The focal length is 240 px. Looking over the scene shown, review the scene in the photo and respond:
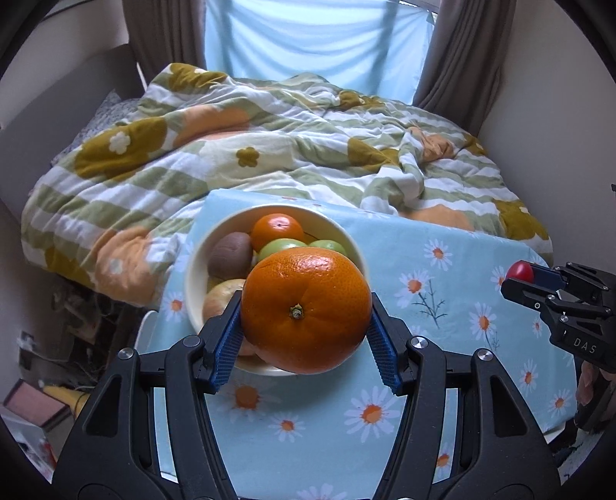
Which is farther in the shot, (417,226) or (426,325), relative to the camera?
(417,226)

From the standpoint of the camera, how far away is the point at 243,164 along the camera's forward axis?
62.9 cm

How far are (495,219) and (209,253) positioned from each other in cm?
75.7

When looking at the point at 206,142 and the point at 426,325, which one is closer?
the point at 426,325

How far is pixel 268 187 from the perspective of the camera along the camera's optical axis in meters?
0.606

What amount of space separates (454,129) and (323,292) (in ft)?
4.325

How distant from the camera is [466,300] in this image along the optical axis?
276 mm

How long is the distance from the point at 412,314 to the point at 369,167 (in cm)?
51.7

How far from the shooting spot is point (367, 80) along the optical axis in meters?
1.198

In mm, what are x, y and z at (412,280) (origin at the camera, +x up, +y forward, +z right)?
(-61, 290, 140)

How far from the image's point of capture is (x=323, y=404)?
19.8 centimetres

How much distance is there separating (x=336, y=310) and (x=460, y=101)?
1.583 meters

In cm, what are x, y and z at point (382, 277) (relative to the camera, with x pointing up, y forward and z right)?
(-5.4, 28.9, 9.7)

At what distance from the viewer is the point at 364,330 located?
90 mm

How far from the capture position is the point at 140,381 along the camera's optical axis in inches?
2.15

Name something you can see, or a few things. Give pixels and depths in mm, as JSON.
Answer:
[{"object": "cream bowl", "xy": [195, 277], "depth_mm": 237}, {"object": "large orange", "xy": [306, 310], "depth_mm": 82}]

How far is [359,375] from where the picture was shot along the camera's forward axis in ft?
0.718

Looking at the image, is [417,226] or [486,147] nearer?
[417,226]
